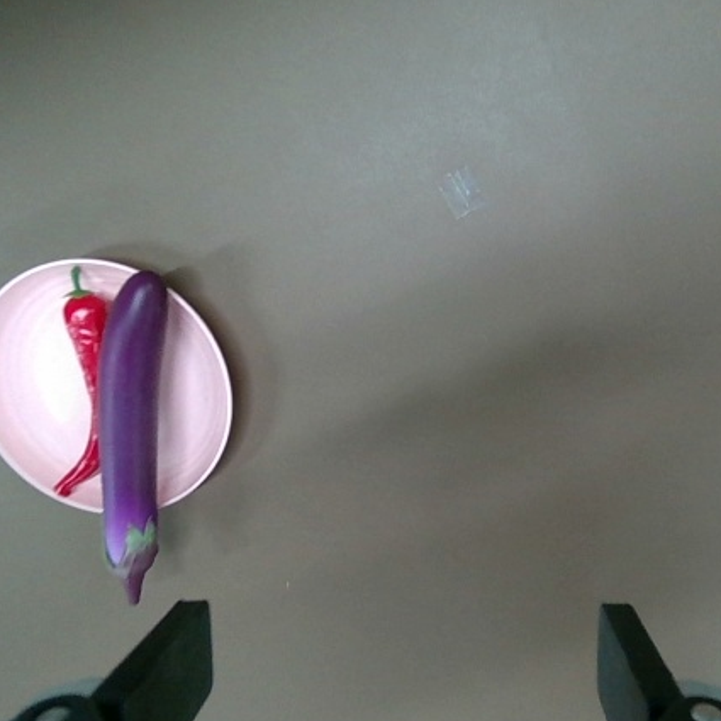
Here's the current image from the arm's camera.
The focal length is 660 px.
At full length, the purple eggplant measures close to 21.9 cm.
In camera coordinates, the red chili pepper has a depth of 46.7 cm.
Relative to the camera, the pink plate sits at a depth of 49.5 cm.
